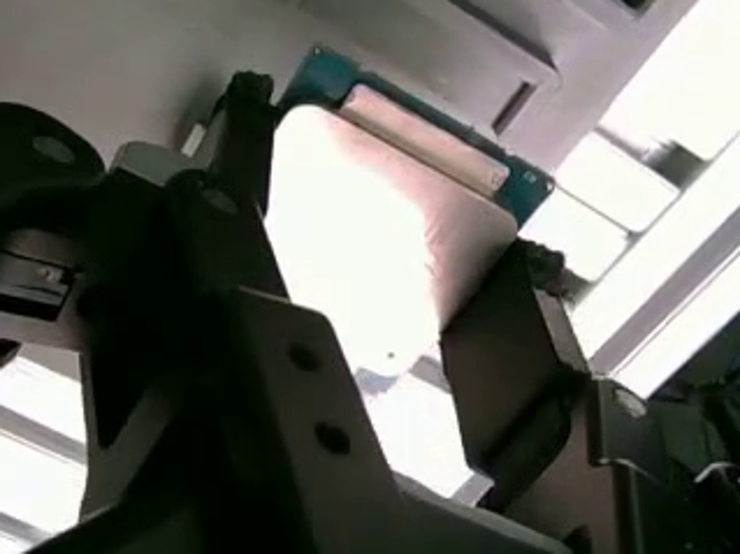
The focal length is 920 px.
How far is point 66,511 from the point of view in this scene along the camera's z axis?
27.4 cm

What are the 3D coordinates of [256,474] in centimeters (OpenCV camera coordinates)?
(-0.9, 1.6, 7.5)

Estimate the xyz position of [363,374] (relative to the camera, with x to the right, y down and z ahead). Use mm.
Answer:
(-1, 17, 161)

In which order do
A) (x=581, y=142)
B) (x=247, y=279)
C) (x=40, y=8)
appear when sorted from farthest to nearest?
(x=581, y=142)
(x=40, y=8)
(x=247, y=279)

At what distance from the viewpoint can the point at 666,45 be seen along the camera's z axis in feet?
0.666

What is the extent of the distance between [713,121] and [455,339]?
9.8cm

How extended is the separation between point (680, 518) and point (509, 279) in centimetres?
5.6

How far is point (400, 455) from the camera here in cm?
26.5

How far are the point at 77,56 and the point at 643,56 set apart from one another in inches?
4.69

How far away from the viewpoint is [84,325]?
0.107 m

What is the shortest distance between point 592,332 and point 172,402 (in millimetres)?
171

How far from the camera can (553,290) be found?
0.473 ft

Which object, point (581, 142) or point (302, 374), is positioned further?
point (581, 142)

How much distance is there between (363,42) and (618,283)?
97 mm

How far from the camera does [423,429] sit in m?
0.260

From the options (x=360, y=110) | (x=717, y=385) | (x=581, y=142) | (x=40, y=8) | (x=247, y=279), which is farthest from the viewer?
(x=717, y=385)

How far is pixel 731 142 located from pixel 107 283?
16.0 centimetres

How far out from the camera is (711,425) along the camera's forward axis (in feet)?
3.942

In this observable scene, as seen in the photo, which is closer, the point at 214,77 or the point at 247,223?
the point at 247,223

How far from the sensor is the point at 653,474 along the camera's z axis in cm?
10.8

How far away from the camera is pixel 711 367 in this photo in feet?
4.247

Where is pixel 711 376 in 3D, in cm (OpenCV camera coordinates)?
(46.7, 13.7, 129.6)

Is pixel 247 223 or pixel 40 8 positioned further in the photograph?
pixel 40 8
